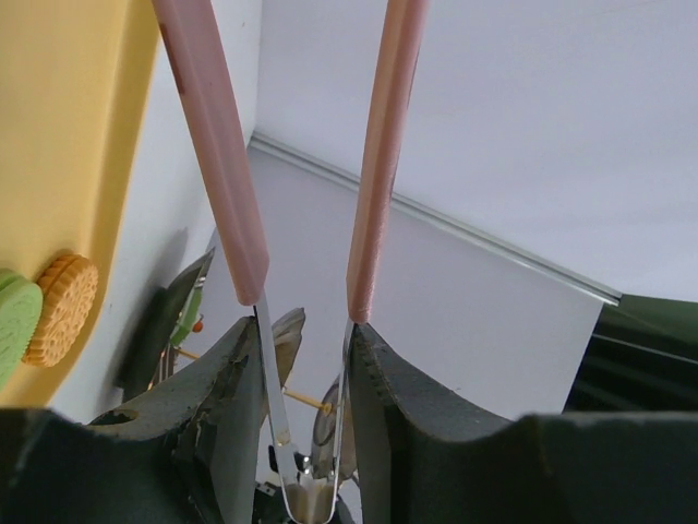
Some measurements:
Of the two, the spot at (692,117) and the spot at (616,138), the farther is the spot at (616,138).
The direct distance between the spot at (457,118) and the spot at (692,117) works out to 0.225 m.
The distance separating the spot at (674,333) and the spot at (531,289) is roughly 1.534 m.
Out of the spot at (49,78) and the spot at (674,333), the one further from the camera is the spot at (674,333).
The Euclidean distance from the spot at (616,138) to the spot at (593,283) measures 0.645 m.
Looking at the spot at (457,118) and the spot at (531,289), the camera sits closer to the spot at (457,118).
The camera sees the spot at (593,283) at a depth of 1.054 m.
